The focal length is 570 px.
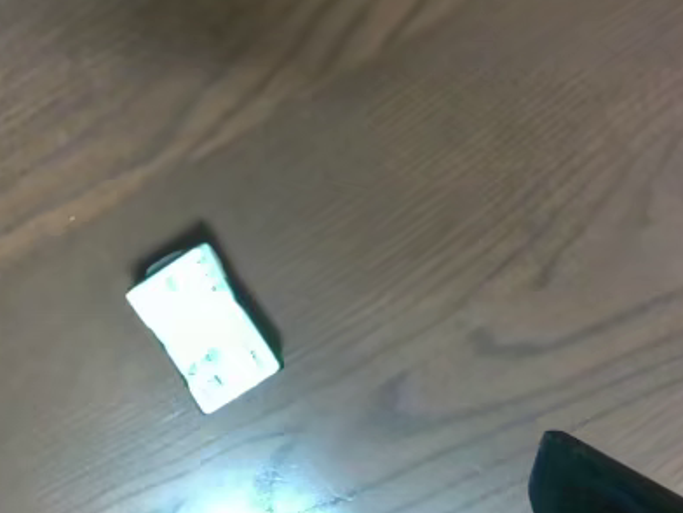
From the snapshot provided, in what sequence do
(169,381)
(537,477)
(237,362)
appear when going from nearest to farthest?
(537,477) < (237,362) < (169,381)

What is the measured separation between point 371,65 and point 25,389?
0.985ft

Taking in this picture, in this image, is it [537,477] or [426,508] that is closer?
[537,477]

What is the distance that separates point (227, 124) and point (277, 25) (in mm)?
71

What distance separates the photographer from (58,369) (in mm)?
331

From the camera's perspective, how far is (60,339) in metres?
0.33

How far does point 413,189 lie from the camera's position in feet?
1.20

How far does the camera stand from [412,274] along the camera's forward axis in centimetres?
36.5

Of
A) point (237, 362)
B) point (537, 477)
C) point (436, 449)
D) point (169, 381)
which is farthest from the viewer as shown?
point (436, 449)

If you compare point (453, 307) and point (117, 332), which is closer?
point (117, 332)

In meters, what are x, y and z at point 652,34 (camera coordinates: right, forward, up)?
(0.193, 0.392, 0.140)

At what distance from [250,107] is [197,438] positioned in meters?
0.21

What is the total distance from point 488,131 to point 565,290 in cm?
11.0

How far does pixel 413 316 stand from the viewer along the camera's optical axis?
1.195ft

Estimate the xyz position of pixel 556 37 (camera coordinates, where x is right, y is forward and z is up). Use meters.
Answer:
(0.133, 0.383, 0.138)

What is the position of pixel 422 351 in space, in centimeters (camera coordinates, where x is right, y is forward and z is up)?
(4.9, 36.4, -5.9)

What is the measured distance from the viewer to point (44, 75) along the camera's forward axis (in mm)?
336

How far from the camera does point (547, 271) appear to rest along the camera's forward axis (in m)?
0.38

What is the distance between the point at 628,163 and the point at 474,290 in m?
0.13

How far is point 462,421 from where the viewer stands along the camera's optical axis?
0.37 m

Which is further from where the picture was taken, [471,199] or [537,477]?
[471,199]

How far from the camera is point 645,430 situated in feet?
1.26

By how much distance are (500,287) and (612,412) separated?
10.5 centimetres
